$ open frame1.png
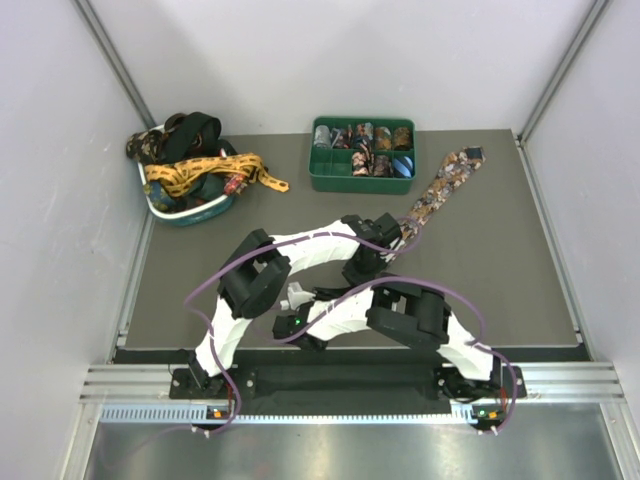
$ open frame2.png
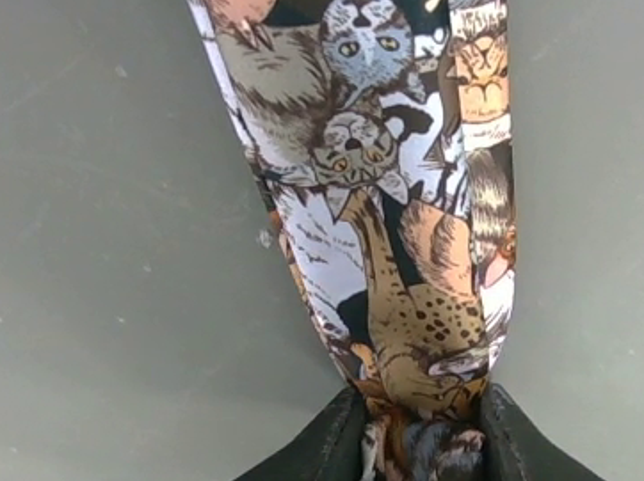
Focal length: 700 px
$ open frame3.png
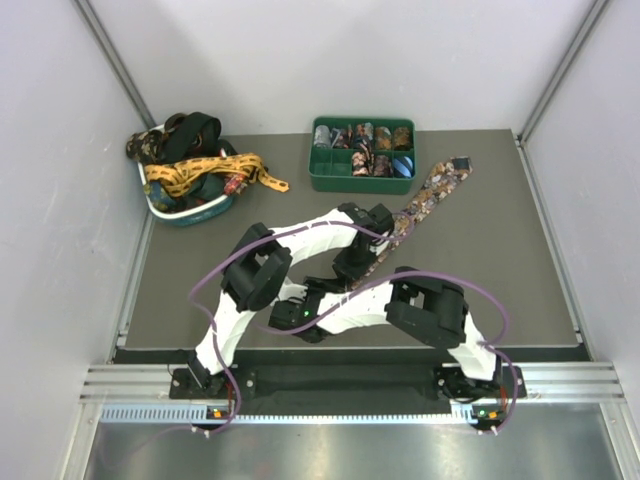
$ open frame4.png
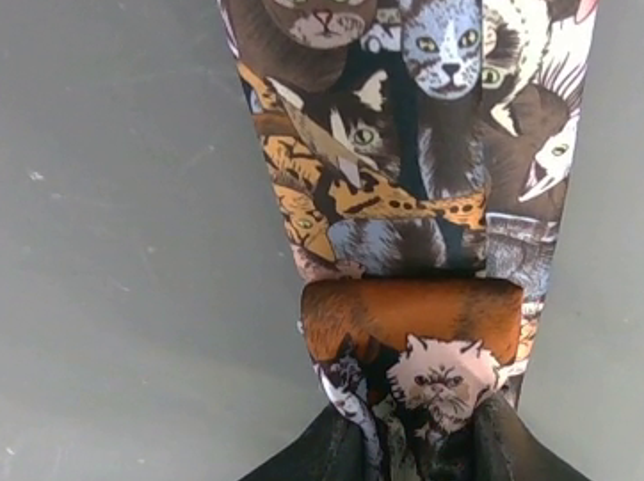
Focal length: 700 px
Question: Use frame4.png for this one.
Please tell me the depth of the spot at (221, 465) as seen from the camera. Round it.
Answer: 18 centimeters.

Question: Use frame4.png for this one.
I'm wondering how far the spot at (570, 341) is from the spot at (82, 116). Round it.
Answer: 10 centimeters.

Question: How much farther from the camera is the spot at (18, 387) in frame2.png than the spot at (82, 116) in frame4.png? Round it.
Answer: 4 centimeters.

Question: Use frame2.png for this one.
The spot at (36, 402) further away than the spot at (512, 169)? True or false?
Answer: True.

